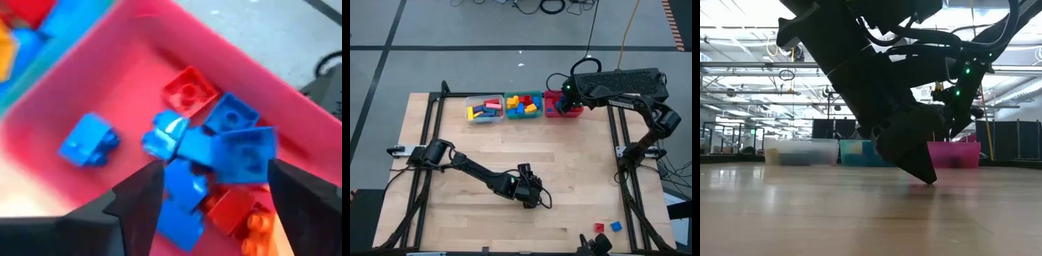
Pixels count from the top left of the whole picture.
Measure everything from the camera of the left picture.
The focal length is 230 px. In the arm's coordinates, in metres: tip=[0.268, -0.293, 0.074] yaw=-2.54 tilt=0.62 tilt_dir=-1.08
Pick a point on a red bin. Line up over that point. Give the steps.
Red bin: pixel (334, 153)
Going straight down, the gripper lands at: (202, 174)
Error right in the image ≈ 0.087 m
Error up in the image ≈ 0.014 m
Image right, in the arm's axes = (cos(yaw), sin(yaw)) = (cos(-2.54), sin(-2.54)) = (-0.824, -0.566)
Image up, in the arm's axes = (-sin(yaw), cos(yaw)) = (0.566, -0.824)
Move = error right × image right + error up × image up = 0.087 × (-0.824, -0.566) + 0.014 × (0.566, -0.824) = (-0.064, -0.061) m
Target = tip + move = (0.268, -0.293) + (-0.064, -0.061) = (0.204, -0.354) m
Length of the move = √((-0.064)² + (-0.061)²) = 0.088 m
Already lined up (within 0.02 m)? 0.088 ≥ 0.02, so no
